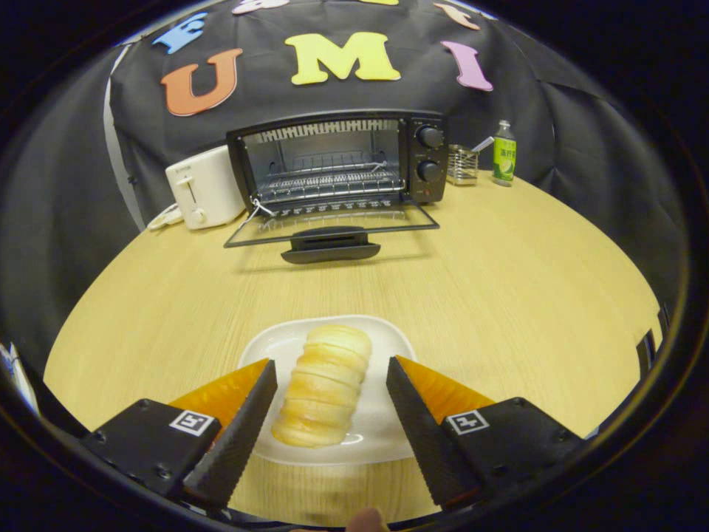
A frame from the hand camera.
Tell me which of the white pop-up toaster located at column 202, row 188 and the black toaster oven located at column 339, row 159 is more distant from the lens.
=> the black toaster oven
Tell me which of the green bottle located at column 504, row 154 and the white plate located at column 383, row 432 is more distant from the lens.
=> the green bottle
Tell me which of the spot at pixel column 168, row 202 and the spot at pixel column 272, row 155 is more distant from the lens.
=> the spot at pixel column 168, row 202
Tell me which of the spot at pixel column 337, row 168 and the spot at pixel column 356, row 209 is more distant from the lens.
=> the spot at pixel column 337, row 168
